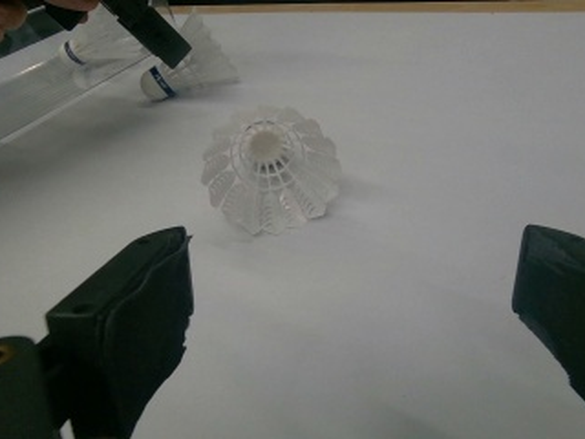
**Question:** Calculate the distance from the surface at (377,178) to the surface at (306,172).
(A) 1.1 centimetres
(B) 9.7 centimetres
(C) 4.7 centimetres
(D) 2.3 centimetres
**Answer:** C

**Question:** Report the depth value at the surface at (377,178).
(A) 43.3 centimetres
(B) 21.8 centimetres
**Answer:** B

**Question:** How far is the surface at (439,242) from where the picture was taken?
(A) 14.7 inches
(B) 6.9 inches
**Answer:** B

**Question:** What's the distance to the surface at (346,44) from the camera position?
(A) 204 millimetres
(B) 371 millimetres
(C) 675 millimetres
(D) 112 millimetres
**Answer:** B

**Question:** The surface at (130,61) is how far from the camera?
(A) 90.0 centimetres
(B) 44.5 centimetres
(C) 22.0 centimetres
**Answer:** B

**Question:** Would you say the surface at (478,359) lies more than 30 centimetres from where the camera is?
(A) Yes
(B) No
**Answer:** B

